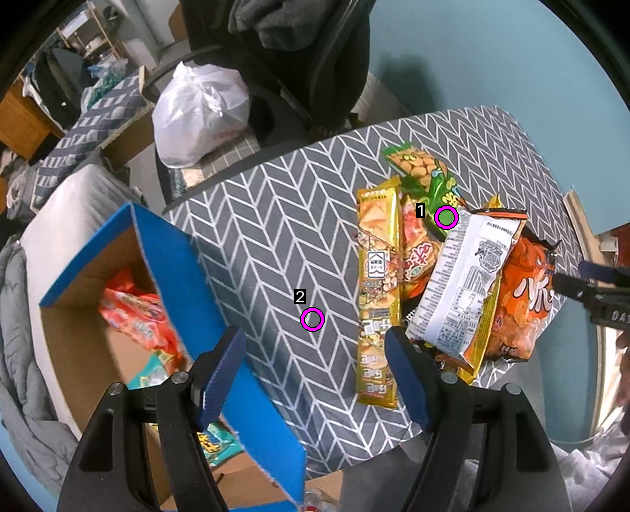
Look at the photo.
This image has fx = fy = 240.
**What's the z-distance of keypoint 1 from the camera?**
~224 mm

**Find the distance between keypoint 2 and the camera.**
~251 mm

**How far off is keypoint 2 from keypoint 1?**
~180 mm

